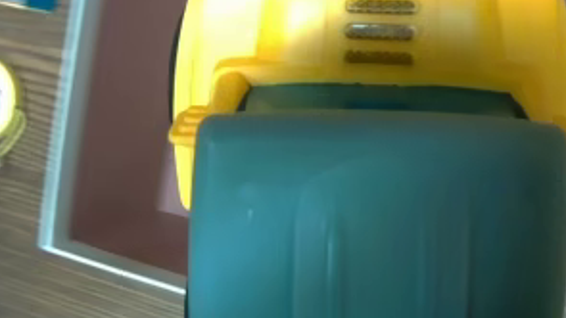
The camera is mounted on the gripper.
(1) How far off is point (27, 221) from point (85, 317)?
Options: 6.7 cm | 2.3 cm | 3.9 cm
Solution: 6.7 cm
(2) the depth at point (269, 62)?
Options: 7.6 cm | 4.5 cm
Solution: 7.6 cm
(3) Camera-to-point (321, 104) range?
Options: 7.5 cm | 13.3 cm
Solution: 7.5 cm
